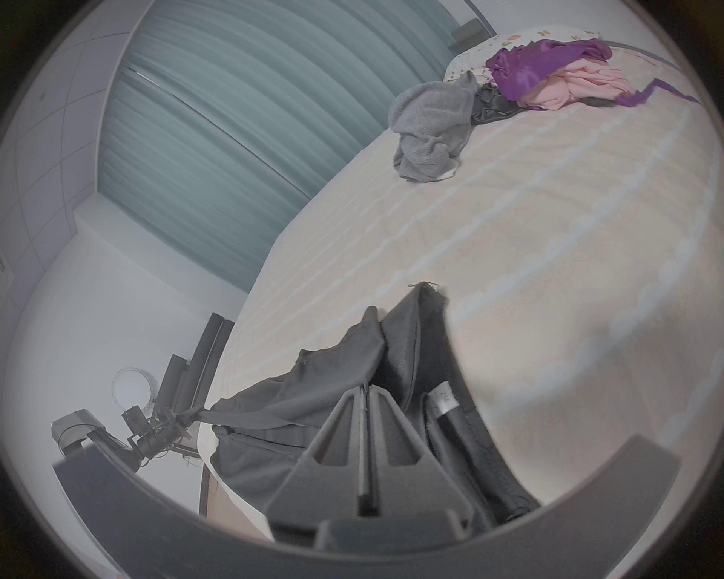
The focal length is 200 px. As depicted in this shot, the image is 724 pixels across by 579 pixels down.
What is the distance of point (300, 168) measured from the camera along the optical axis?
131.5 cm

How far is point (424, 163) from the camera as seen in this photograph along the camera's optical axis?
24.8cm

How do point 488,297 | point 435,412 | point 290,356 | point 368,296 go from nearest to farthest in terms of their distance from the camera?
point 435,412 < point 488,297 < point 368,296 < point 290,356

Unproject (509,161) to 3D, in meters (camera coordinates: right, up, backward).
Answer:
(0.185, 0.160, -0.180)

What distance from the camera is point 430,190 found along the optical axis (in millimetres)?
267

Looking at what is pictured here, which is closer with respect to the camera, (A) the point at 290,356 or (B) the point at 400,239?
(B) the point at 400,239

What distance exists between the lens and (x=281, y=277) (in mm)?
632

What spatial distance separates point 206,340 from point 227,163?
180.1 centimetres

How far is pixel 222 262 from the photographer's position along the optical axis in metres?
2.017

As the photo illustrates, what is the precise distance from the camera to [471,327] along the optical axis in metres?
0.137

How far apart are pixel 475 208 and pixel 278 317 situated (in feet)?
1.474

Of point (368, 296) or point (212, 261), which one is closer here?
point (368, 296)

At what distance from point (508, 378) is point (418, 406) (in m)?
0.062

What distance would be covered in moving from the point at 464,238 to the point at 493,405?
0.504 ft

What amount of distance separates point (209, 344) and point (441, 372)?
2.464m

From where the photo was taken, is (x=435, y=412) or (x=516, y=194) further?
(x=516, y=194)

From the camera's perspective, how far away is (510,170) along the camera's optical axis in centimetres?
17.3

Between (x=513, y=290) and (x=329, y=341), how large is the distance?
21.5cm

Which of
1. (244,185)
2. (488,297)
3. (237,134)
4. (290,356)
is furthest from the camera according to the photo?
(244,185)

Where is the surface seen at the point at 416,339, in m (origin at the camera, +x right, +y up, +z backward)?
(0.040, -0.036, -0.134)

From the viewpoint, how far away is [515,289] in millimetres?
125

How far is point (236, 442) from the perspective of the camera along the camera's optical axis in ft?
0.899

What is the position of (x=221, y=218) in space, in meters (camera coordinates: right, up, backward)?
(-1.358, 0.696, -1.586)
